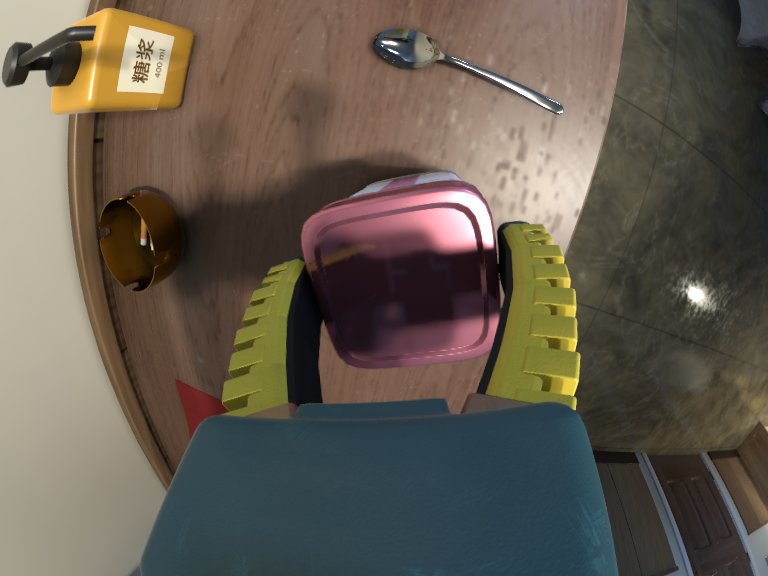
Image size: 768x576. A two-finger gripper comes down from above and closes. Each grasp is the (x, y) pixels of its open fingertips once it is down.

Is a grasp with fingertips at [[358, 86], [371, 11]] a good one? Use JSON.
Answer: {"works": false, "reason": "slips"}

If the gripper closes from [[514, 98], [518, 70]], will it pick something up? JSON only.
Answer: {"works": false, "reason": "slips"}

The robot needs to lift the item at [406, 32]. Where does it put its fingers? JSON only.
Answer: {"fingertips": [[453, 83], [461, 49]]}

